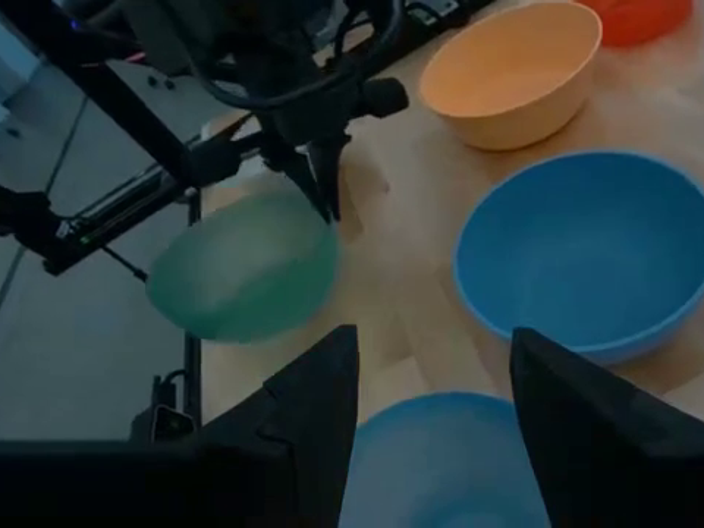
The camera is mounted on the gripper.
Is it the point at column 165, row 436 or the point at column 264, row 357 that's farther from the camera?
point at column 264, row 357
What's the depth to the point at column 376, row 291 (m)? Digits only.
0.427
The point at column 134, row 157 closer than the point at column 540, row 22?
No.
